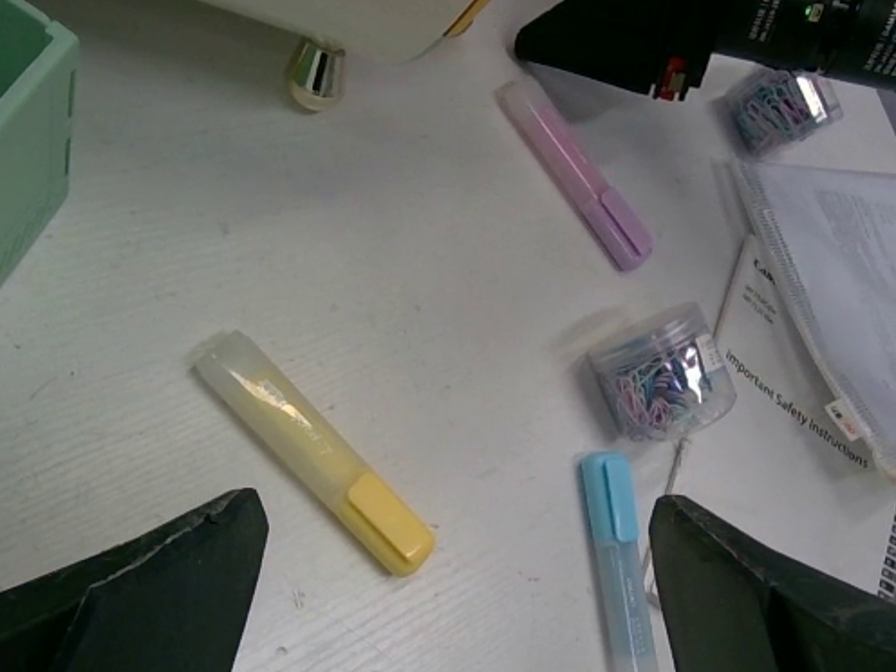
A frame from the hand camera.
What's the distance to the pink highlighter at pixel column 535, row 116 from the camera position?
Around 0.377 m.
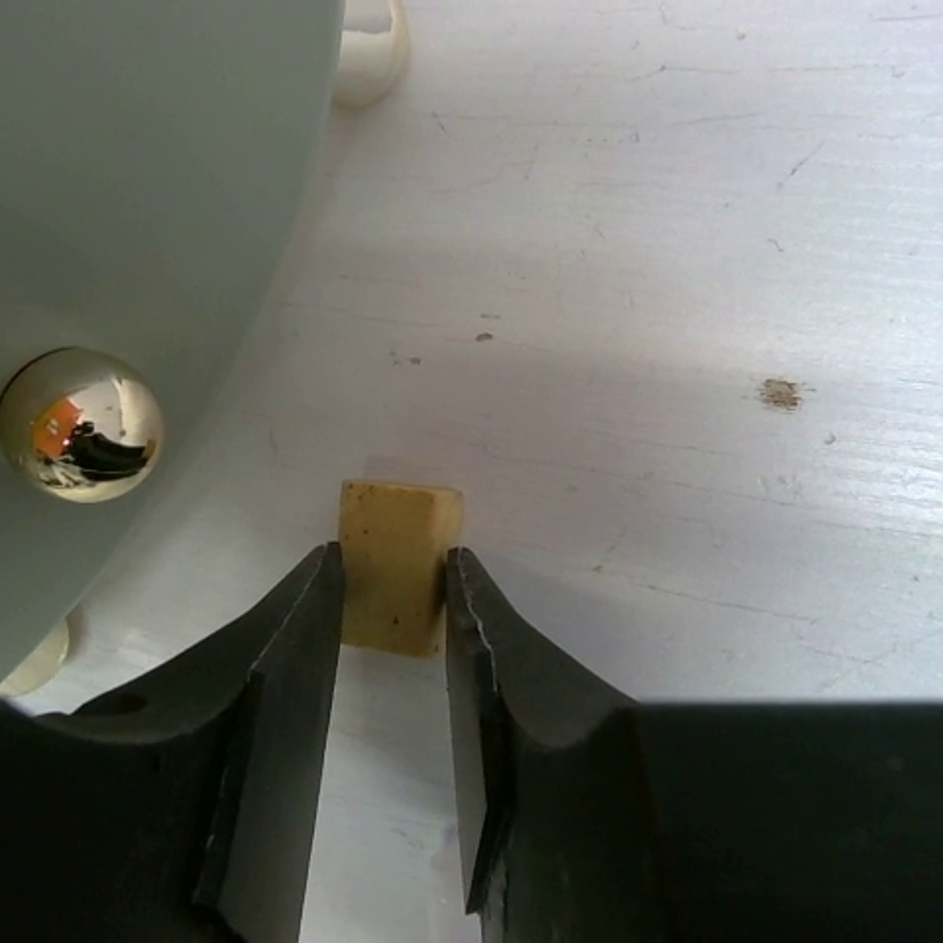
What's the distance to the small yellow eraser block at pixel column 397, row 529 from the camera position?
Around 0.151 m.
